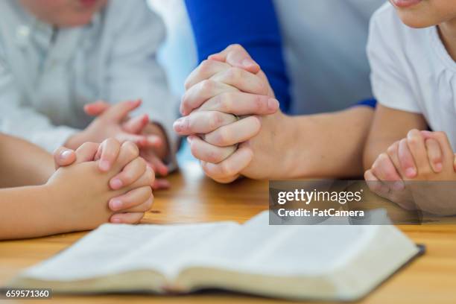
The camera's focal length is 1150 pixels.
Need depth of the open book from the camera. Give it in centimetres.
80.8
Need depth of the white shirt sleeve seen at 389,63 from the camera. Give it in centimetres.
119.8
Need depth of the surface at 434,233 from the camera. Give it in centimetres.
96.8
Need depth of the surface at 345,100 from the camera. Give it in centimetres.
145.6
